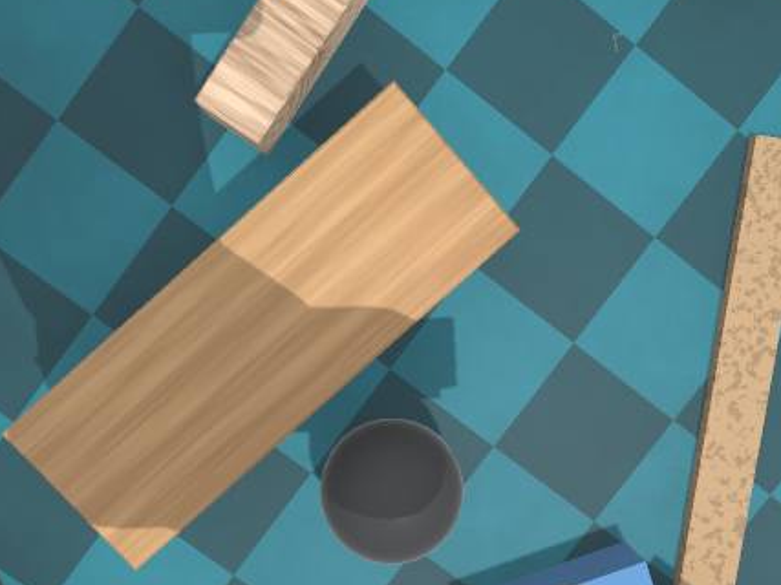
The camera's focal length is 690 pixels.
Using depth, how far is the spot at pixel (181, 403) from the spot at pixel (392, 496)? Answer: 6.2cm
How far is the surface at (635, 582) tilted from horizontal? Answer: 0°
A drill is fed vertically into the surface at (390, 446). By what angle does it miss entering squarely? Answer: 51°
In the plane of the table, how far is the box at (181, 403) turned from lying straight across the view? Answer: 42°
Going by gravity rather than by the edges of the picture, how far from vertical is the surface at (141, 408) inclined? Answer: 90°
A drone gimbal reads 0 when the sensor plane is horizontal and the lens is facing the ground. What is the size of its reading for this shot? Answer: 1°
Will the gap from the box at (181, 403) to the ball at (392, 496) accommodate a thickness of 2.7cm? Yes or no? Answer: no
